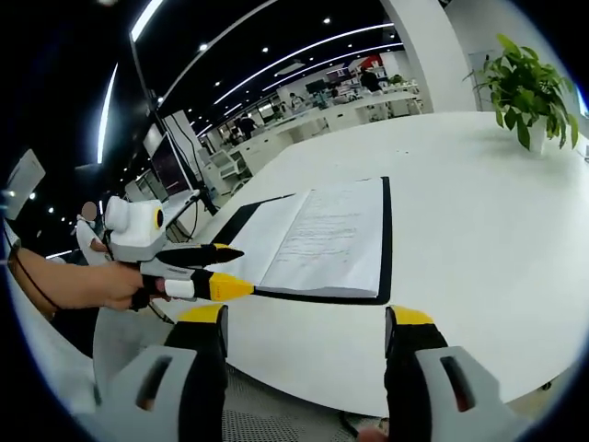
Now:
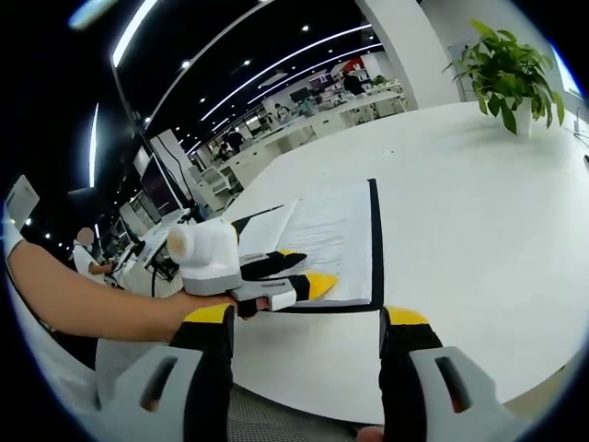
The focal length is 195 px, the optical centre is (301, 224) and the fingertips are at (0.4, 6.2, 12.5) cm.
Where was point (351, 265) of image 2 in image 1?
[360, 258]
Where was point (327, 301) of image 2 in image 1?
[333, 291]
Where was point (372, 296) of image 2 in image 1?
[379, 290]
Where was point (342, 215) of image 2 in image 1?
[355, 209]
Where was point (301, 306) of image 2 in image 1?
[306, 294]
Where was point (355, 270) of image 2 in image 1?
[364, 263]
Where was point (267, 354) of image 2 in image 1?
[267, 340]
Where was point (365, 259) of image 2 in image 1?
[375, 253]
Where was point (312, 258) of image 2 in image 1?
[321, 247]
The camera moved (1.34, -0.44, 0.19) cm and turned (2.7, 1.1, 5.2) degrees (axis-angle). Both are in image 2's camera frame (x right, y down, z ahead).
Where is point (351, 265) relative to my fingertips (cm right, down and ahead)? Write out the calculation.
Same point in image 1: (360, 258)
Lens distortion: small
With the camera's turn undone = (360, 258) rotated by (-2.7, -1.1, -5.2) degrees = (360, 262)
Shift in x = 360 − 351 = 9 px, too small to triangulate
Depth ≈ 25.7 cm
Right of the camera ≈ 6.9 cm
Down from the camera ≈ 5.6 cm
Offset = (right, down, depth) − fingertips = (6.9, 5.6, 25.7) − (0.4, 6.2, 12.5) = (6.5, -0.6, 13.2) cm
Would the fingertips close on that exact spot? no
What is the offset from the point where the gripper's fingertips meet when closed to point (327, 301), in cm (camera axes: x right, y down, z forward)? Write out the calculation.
Same point in image 1: (333, 291)
Lens distortion: too large to triangulate
Depth ≈ 23.2 cm
Right of the camera ≈ 3.2 cm
Down from the camera ≈ 9.7 cm
Offset = (right, down, depth) − fingertips = (3.2, 9.7, 23.2) − (0.4, 6.2, 12.5) = (2.8, 3.5, 10.7) cm
Would the fingertips close on that exact spot? no
